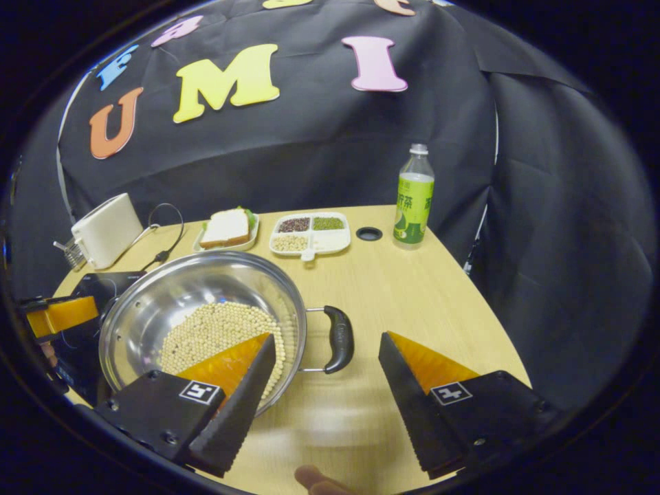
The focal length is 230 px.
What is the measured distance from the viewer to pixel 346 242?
426 mm

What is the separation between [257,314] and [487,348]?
1.025 ft

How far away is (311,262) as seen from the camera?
15.55 inches

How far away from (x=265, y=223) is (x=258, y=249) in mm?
127

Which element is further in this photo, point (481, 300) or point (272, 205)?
point (272, 205)

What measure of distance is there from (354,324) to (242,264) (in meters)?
0.175

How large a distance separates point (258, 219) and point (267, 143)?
0.288m

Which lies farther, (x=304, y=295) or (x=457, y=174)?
(x=457, y=174)

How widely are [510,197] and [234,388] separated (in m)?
0.838

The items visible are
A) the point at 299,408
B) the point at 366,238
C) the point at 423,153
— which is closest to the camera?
the point at 299,408

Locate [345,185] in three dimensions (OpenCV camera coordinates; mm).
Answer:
(51, -230, 694)

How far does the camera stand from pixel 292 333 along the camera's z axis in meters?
0.215

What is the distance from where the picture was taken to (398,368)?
0.326 feet

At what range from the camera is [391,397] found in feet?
0.579

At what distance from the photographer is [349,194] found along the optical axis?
2.344 feet

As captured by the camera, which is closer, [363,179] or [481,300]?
[481,300]

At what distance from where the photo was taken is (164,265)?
266 millimetres

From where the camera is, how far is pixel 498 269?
63.6 centimetres

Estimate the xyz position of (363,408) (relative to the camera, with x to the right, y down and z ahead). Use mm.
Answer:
(35, 186, 167)

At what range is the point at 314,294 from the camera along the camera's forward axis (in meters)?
0.327

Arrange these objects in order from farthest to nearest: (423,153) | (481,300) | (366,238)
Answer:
(366,238)
(423,153)
(481,300)

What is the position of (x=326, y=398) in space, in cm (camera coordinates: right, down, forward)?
(-0.3, 17.9, 18.2)

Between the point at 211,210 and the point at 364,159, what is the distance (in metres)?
0.554
